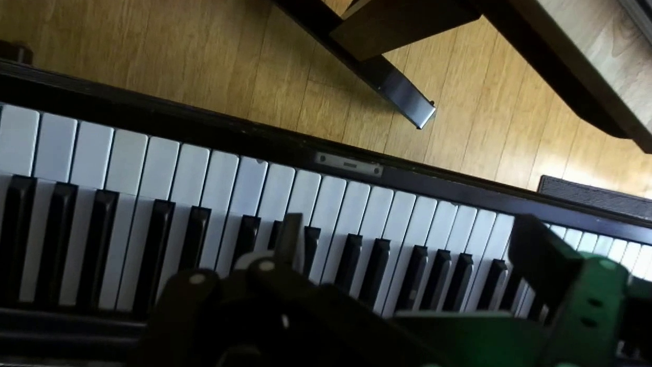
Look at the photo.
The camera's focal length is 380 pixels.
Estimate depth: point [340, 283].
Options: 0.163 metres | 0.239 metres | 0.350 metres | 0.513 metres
0.350 metres

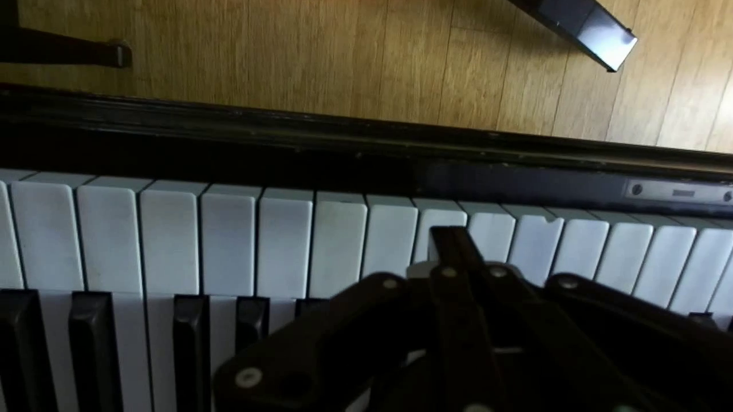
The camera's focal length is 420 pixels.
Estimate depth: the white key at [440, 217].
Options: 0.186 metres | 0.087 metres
0.186 metres

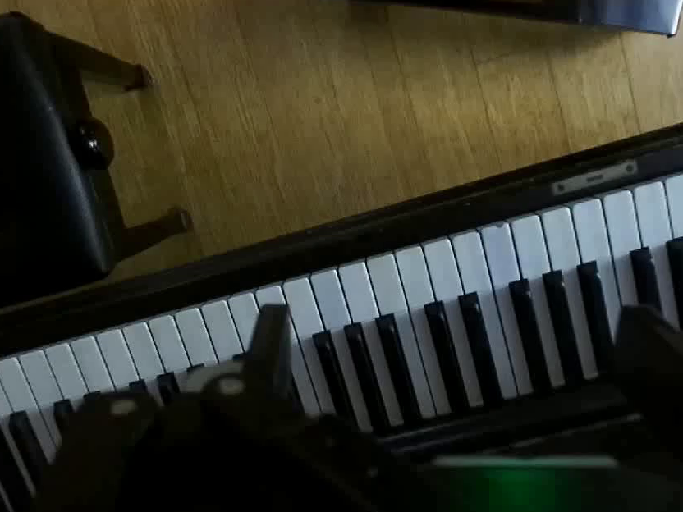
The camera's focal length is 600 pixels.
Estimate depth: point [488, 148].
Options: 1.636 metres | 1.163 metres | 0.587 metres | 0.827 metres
1.163 metres

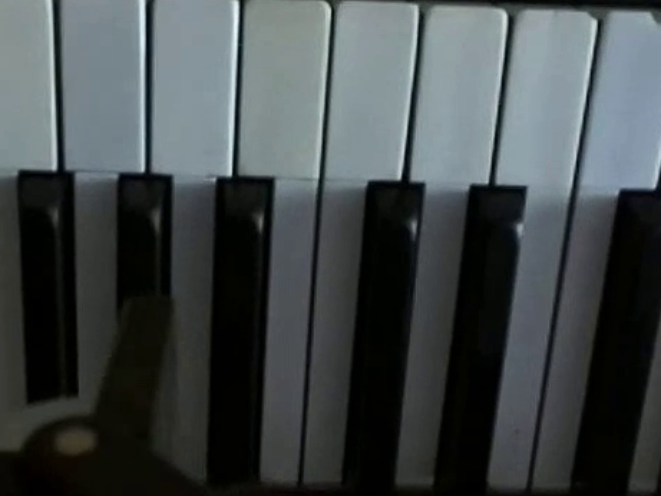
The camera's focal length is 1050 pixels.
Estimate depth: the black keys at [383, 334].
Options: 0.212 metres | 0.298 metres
0.298 metres

